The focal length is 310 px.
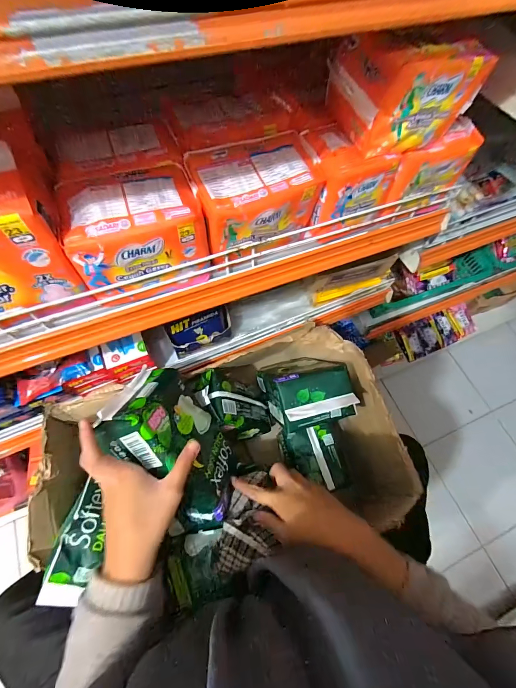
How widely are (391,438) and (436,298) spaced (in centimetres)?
55.2

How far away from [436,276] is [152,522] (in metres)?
0.805

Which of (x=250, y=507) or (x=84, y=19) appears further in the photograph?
(x=250, y=507)

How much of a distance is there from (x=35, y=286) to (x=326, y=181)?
1.003ft

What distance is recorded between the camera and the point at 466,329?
42.04 inches

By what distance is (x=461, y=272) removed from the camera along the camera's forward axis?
2.511 feet

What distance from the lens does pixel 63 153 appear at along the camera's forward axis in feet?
0.973

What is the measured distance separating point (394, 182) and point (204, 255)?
0.785 ft

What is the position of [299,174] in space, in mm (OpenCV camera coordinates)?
(42, -171, 312)

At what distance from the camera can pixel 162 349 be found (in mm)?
549

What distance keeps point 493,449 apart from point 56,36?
139.1cm

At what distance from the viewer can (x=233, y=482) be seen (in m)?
0.421

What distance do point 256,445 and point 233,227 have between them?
1.372ft

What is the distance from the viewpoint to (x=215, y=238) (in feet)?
1.061

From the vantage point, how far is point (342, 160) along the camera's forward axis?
0.320 metres

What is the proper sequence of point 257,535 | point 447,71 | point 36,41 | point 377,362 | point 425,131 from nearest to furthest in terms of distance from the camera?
point 36,41 < point 447,71 < point 425,131 < point 257,535 < point 377,362

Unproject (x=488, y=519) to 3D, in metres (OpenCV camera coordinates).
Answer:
(0.783, 0.597, 1.053)

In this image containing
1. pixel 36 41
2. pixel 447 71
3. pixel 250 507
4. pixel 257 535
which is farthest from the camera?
pixel 250 507

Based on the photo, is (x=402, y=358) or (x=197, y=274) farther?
(x=402, y=358)

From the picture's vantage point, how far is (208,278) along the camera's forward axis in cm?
36.7

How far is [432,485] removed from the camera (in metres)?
1.005

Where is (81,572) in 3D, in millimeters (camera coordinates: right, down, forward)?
(-188, 244, 331)

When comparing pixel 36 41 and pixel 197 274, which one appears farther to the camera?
pixel 197 274
